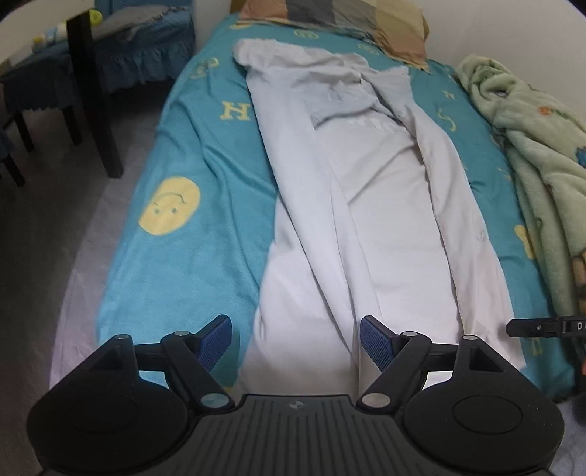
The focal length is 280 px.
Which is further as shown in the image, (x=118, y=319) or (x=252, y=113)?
(x=252, y=113)

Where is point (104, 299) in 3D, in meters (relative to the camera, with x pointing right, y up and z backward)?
(-0.169, -0.052, -0.201)

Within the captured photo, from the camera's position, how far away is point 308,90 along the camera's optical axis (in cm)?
34.7

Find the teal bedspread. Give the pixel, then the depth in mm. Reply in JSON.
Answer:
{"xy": [190, 234], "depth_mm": 236}

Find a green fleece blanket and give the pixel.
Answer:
(534, 152)

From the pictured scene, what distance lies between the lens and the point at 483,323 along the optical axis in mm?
222

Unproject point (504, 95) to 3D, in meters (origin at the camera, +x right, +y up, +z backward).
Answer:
(0.645, 0.454, -0.574)

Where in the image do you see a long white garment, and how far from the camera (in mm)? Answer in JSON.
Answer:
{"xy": [368, 204], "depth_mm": 275}

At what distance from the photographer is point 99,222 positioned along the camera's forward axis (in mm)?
661

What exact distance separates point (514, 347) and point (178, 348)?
326mm

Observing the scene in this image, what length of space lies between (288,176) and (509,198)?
47.2cm

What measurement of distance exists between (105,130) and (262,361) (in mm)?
788

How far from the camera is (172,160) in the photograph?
288 millimetres

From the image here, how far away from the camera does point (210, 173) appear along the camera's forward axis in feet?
0.90

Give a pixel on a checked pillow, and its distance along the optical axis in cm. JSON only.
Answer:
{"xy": [349, 23], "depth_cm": 72.1}

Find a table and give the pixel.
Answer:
(83, 71)

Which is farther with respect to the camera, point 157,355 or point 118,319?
point 118,319

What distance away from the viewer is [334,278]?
7.95 inches

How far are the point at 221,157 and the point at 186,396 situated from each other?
26.4 centimetres

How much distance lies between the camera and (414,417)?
1.91 inches

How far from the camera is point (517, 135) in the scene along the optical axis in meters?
0.45

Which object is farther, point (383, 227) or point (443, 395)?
point (383, 227)
